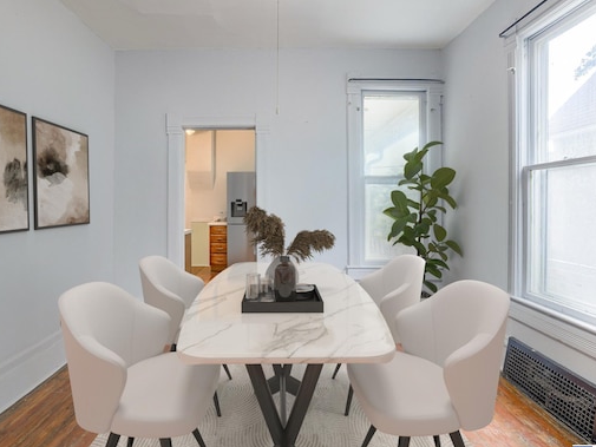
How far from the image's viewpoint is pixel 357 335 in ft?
4.52

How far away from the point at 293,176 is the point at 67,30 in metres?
2.29

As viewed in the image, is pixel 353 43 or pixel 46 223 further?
pixel 353 43

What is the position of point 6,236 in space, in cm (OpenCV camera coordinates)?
(-179, 8, 226)

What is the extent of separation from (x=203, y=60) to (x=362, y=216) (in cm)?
227

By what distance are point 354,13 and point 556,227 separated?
219 cm

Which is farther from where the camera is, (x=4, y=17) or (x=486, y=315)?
(x=4, y=17)

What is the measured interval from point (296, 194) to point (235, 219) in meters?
2.92

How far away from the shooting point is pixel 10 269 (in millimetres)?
2289

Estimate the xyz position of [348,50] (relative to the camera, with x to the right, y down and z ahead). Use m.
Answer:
(0.51, -1.75, 3.84)

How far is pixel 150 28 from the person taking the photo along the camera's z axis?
3.29 metres

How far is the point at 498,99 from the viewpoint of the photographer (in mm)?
2983

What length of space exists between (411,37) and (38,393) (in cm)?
415

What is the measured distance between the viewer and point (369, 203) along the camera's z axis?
3.98 metres

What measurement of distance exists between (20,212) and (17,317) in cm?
67

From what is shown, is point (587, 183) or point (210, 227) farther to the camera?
point (210, 227)

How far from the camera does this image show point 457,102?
143 inches

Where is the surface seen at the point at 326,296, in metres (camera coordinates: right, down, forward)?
(0.14, 0.36, 1.91)

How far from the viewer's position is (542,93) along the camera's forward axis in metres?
2.66

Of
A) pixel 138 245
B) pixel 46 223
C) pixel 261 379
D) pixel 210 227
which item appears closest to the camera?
pixel 261 379

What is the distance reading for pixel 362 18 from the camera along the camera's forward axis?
10.5 feet

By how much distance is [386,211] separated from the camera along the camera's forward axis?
3.54 meters

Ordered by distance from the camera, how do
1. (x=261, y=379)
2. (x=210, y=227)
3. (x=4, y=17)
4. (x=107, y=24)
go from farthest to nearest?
1. (x=210, y=227)
2. (x=107, y=24)
3. (x=4, y=17)
4. (x=261, y=379)
